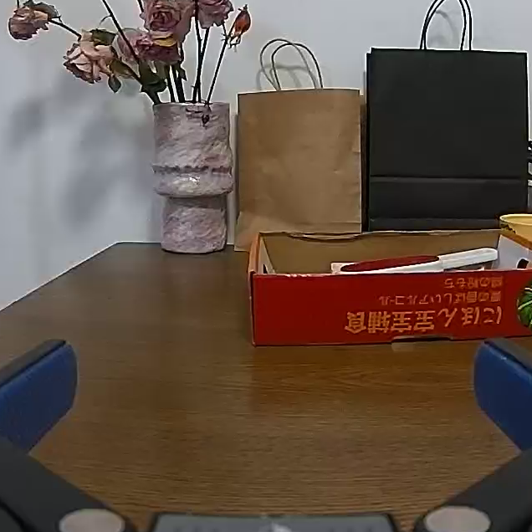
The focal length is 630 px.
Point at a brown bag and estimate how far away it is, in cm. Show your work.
Pixel: (301, 177)
Endpoints: (236, 144), (360, 147)
Apparent size = sqrt((360 - 236)^2 + (147 - 144)^2) = 124 px
Actual size ≈ 20.7 cm
Distance from the camera = focal length * actual size / apparent size = 630 * 20.7 / 124 = 105.2 cm
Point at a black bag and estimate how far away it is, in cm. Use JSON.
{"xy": [445, 117], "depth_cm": 93.7}
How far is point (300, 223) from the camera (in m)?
1.002
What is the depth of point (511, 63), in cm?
91.6
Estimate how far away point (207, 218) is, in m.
1.000
